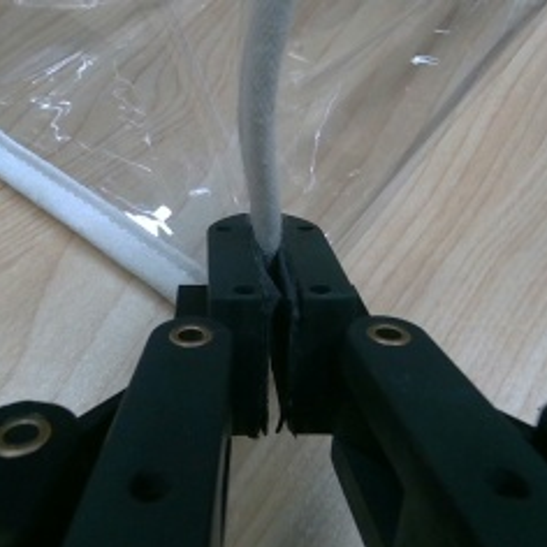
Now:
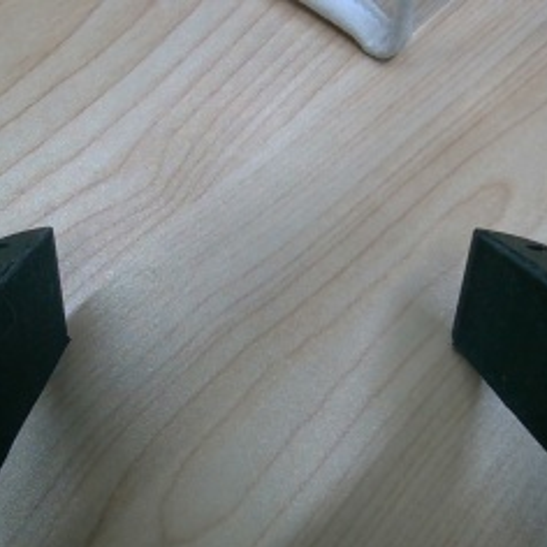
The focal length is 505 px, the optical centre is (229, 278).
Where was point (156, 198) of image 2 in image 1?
out of view
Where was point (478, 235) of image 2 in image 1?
on the gripper
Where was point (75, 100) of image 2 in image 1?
out of view
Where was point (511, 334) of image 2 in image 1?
on the gripper
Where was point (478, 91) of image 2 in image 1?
out of view
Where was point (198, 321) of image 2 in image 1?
out of view
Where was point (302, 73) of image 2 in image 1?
out of view
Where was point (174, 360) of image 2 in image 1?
out of view
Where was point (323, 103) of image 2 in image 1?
out of view
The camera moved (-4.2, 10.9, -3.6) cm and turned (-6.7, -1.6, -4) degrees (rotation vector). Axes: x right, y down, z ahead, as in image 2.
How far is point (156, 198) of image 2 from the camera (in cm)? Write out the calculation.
Match in image 1: out of view, so can't triangulate
Depth ~ 11.6 cm
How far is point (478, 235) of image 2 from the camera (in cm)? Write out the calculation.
Match in image 1: it moves with the camera, so can't triangulate
Depth ~ 8.5 cm
